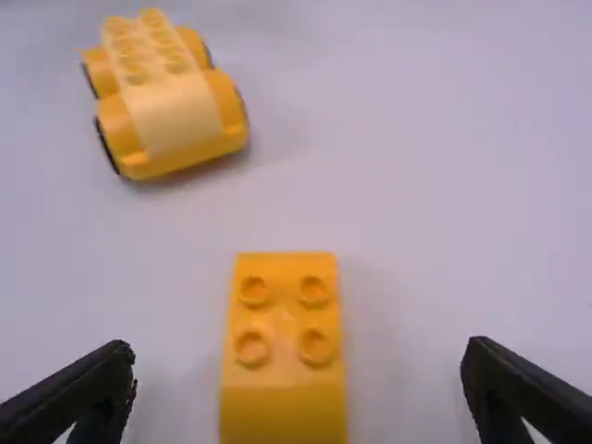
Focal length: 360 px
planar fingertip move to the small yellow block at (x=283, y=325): Left: 0.4 cm / up: 0.8 cm
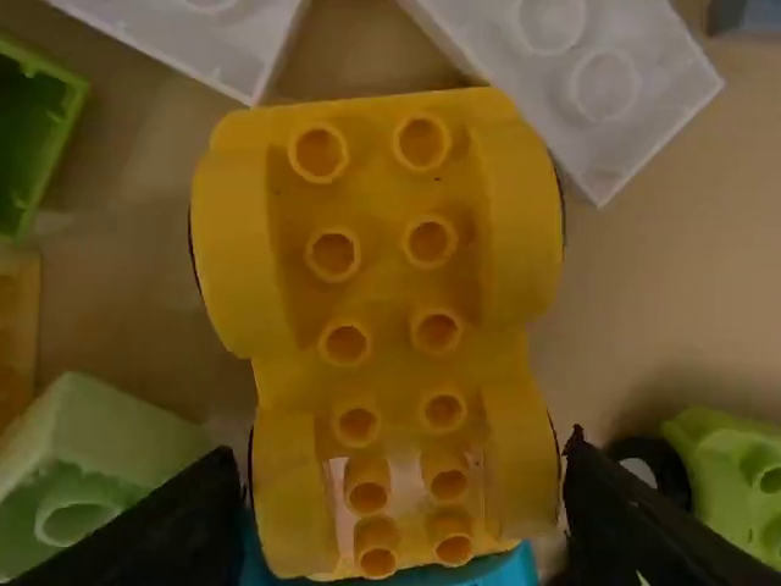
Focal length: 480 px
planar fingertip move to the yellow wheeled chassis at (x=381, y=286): Left: 0.4 cm / up: 3.9 cm
